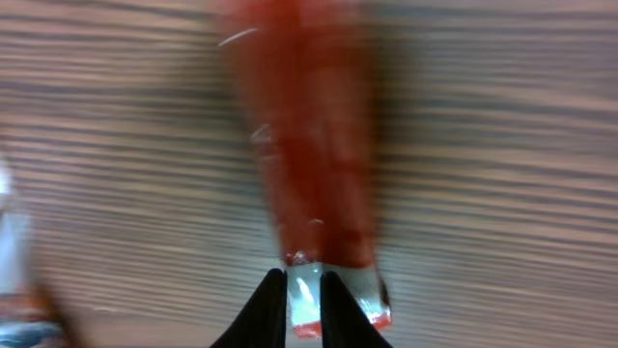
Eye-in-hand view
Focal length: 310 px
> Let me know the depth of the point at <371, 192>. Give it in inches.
By my estimate, the point at <371, 192> is 3.6 inches from the camera.
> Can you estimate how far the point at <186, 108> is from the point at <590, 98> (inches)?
The estimated distance from the point at <186, 108> to the point at <590, 98> is 4.1 inches.
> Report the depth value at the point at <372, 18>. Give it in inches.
Seen from the camera, the point at <372, 18> lies at a depth of 3.0 inches.
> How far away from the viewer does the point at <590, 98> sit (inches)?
The point at <590, 98> has a depth from the camera of 3.0 inches.
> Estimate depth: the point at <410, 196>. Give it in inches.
From the lens, the point at <410, 196> is about 3.6 inches away.
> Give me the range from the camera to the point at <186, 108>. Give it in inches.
Along the camera's viewing axis, the point at <186, 108> is 3.6 inches out.
